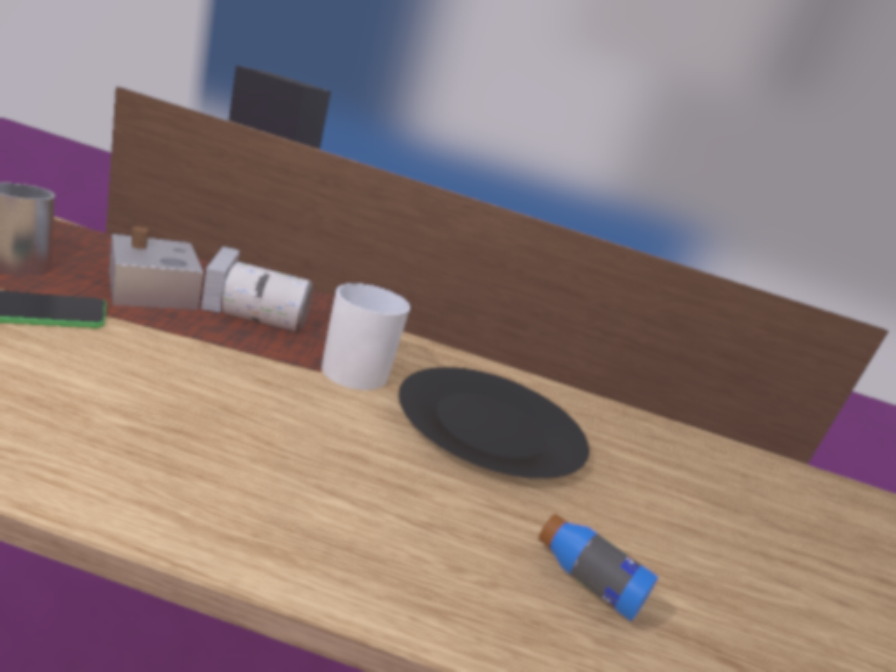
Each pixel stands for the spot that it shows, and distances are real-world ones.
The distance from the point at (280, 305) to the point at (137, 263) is 18.6cm.
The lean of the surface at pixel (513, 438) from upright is 90°.
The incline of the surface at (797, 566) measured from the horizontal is 0°.
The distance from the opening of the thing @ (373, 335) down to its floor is 10.3cm.
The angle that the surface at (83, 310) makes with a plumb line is 90°.
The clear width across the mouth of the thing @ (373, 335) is 8.9cm.
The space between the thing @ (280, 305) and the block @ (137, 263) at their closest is 3.2cm.
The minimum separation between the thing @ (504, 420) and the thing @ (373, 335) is 2.1cm.
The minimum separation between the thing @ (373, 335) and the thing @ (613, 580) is 28.9cm.
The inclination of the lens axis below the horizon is 21°.
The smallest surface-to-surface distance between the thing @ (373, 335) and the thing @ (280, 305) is 6.2cm.
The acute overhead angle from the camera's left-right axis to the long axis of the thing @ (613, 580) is 41°.
